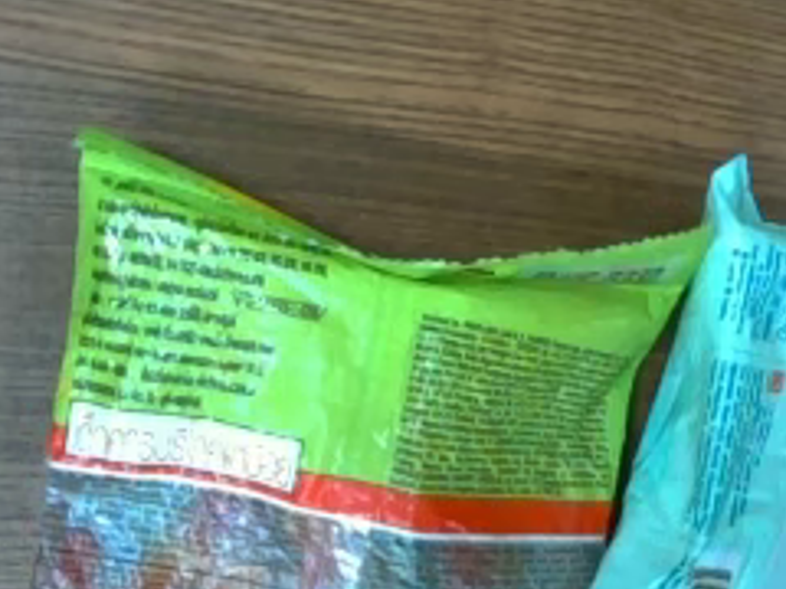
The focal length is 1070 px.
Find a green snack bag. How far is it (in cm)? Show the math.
Pixel: (335, 440)
Edges: (46, 490), (594, 569)
Span in pixels = √((594 − 46)² + (569 − 490)²) = 554 px
Actual span ≈ 12.3 cm
Distance from the camera = focal length × actual span / span in pixels = 1070 × 12.3 / 554 = 23.8 cm
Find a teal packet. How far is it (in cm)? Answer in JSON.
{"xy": [735, 584], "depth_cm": 24.8}
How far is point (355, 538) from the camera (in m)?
0.232
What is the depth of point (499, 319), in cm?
23.8
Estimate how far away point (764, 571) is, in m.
0.250
